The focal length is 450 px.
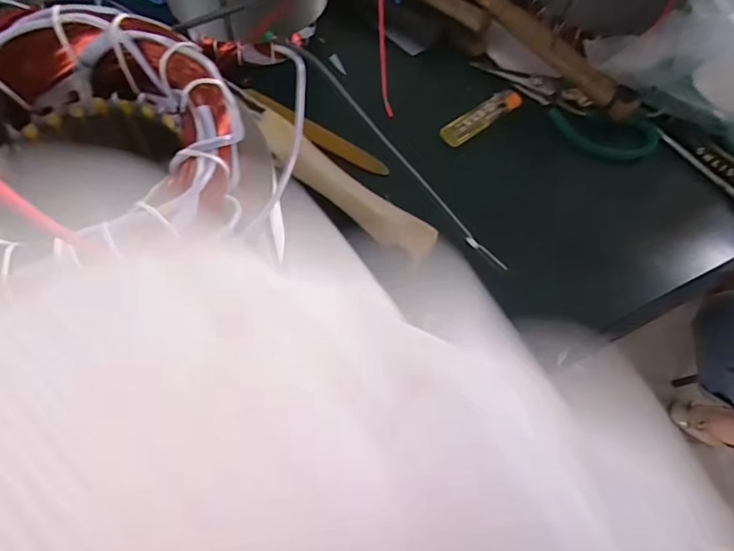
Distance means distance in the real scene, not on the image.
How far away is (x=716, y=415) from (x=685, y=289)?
1.06 metres

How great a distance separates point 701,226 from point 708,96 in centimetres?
11.9

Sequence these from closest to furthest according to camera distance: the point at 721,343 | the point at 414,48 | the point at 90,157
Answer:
the point at 90,157 → the point at 414,48 → the point at 721,343

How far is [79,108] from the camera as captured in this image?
21.6 centimetres

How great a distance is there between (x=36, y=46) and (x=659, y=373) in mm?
1517

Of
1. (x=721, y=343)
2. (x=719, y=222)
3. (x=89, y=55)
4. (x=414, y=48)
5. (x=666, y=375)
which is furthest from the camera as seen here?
(x=666, y=375)

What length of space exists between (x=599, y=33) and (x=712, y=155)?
0.521ft

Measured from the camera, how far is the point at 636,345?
131.5 cm

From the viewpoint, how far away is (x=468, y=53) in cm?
46.8

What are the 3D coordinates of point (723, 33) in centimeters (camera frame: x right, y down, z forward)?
(26.2, -17.8, 34.1)

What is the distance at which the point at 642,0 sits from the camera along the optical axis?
0.41 meters

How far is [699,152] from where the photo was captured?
42.7cm

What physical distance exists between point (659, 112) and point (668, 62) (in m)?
0.05

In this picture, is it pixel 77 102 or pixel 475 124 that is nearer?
pixel 77 102

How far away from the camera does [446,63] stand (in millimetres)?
464

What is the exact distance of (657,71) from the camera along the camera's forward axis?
1.350 feet

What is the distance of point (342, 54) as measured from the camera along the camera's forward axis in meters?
0.47

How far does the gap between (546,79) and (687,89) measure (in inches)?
4.59

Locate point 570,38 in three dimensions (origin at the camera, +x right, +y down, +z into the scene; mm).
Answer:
(208, -242, 467)

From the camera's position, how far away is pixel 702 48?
0.36m

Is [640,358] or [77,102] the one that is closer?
[77,102]

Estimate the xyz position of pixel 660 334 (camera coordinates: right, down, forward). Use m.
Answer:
(0.799, 0.162, 1.256)

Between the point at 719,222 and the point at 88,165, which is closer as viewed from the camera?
the point at 88,165
